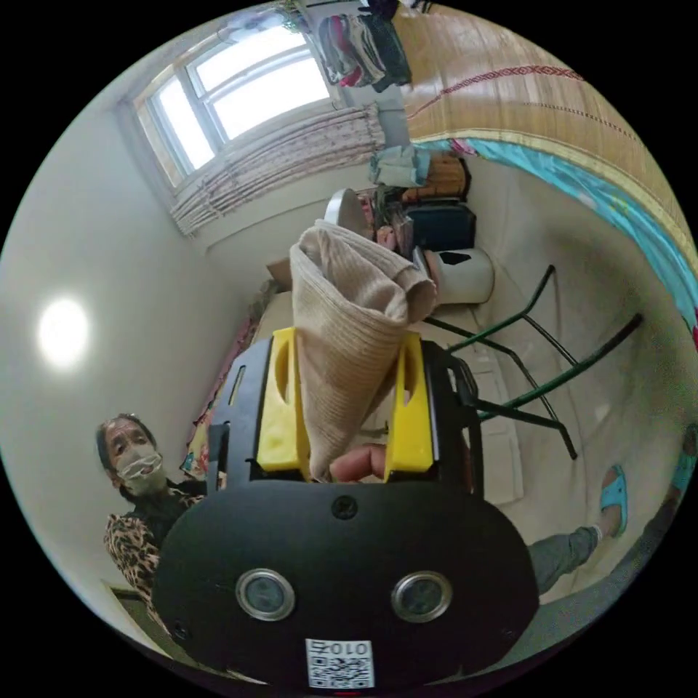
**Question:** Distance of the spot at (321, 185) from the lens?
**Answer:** approximately 161 cm

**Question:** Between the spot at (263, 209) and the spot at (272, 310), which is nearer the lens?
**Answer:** the spot at (263, 209)

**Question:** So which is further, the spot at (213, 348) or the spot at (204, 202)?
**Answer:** the spot at (213, 348)

